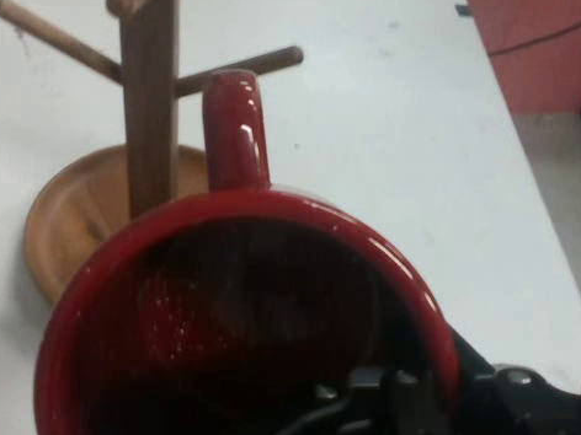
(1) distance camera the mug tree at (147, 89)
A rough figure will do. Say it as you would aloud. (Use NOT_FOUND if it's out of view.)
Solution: Three hundred forty-two millimetres
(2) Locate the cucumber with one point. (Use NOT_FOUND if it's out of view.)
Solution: NOT_FOUND
